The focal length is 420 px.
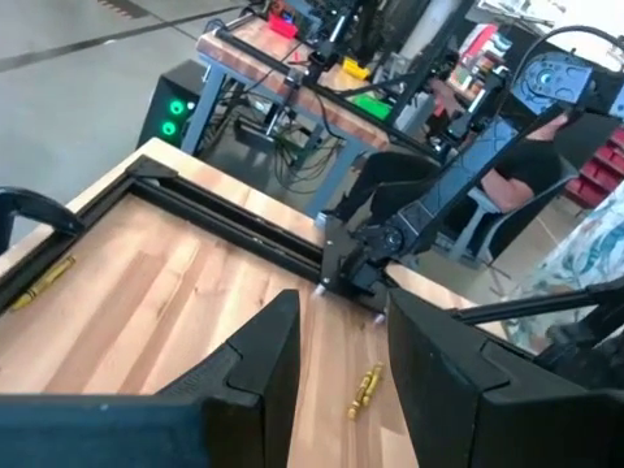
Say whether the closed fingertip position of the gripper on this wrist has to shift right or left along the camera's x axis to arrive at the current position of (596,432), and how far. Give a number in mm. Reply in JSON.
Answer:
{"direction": "right", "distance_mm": 18}

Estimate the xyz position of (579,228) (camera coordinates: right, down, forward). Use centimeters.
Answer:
(194.5, -4.2, 306.3)

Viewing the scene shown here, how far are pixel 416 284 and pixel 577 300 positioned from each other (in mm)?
264

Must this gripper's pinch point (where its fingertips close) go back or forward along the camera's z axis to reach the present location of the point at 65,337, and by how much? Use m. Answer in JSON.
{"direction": "forward", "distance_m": 0.279}

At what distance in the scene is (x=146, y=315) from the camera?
453 millimetres

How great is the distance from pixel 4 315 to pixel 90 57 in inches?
125.50

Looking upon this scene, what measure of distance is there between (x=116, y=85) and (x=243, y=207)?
105.43 inches

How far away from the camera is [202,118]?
161.4 centimetres

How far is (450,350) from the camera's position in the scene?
2.84 inches

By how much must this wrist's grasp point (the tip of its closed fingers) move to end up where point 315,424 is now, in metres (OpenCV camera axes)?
(-0.006, 0.186, 0.343)

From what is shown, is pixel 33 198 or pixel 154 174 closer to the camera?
pixel 33 198

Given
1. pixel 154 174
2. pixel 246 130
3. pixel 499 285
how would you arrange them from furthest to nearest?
pixel 499 285, pixel 246 130, pixel 154 174

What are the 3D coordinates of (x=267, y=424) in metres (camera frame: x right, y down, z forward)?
(-0.007, 0.028, 0.061)

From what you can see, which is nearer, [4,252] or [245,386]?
[245,386]

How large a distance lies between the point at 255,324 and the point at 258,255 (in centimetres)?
55.7

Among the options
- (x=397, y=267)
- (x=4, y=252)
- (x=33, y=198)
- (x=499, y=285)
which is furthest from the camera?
(x=499, y=285)

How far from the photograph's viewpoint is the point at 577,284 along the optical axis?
8.914ft

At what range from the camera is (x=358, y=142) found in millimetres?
1640

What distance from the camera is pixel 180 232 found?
0.59 meters

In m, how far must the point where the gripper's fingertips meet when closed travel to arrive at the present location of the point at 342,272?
0.55

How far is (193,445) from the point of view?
1.40 inches

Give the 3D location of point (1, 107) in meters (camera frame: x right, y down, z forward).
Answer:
(-1.542, -0.630, 2.062)

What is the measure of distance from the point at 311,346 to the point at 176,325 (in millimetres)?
175

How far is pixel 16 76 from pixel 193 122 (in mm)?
1467

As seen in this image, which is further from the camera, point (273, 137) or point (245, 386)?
point (273, 137)

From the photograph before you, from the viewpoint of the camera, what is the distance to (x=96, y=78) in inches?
109.55

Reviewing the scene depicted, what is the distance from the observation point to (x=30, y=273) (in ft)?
1.32
